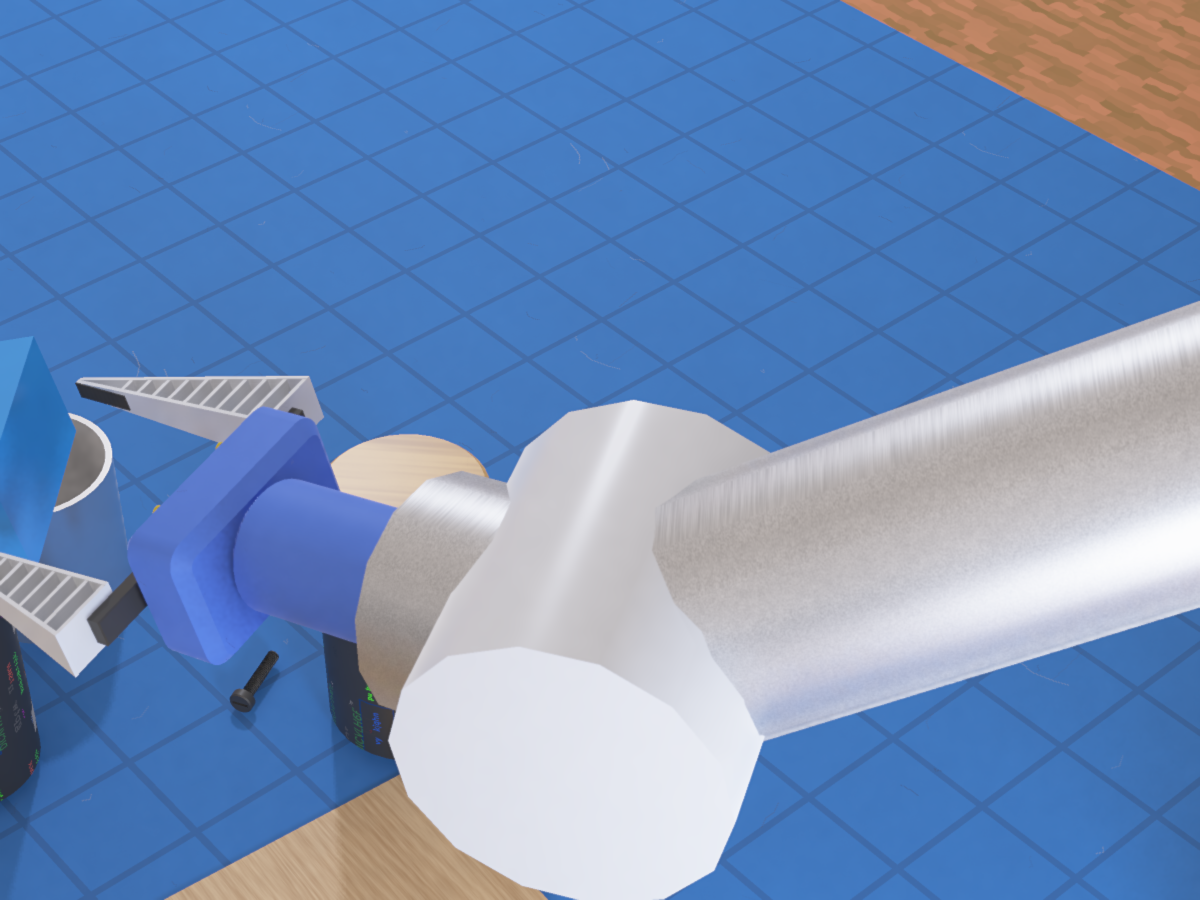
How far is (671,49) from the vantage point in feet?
5.109

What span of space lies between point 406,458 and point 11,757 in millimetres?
218

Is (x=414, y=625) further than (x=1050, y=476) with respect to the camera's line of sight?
Yes

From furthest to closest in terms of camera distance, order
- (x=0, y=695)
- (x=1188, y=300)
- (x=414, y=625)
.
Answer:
(x=1188, y=300), (x=0, y=695), (x=414, y=625)

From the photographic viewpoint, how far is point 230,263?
1376 millimetres

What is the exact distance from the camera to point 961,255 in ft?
4.538

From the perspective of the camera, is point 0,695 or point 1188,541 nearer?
point 1188,541

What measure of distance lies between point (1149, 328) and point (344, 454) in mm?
460

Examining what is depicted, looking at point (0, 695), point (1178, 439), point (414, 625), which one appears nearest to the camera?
point (1178, 439)

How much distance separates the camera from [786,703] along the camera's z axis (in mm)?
693

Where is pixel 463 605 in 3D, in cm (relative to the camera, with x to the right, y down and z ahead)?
(-4.0, 4.5, 70.3)

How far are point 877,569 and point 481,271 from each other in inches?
28.77

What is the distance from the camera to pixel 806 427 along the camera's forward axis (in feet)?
4.148

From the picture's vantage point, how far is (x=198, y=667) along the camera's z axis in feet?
3.703

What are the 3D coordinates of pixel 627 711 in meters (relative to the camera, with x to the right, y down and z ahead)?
(0.008, 0.073, 0.670)

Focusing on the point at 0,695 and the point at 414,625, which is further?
the point at 0,695

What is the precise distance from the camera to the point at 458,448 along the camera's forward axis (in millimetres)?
1042

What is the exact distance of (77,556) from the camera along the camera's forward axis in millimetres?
1115

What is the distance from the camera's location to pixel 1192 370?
0.639 metres

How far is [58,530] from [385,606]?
0.407m

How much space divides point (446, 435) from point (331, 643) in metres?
0.231

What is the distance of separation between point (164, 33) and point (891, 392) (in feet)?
1.897

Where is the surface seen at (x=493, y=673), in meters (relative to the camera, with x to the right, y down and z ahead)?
(-0.030, 0.063, 0.677)
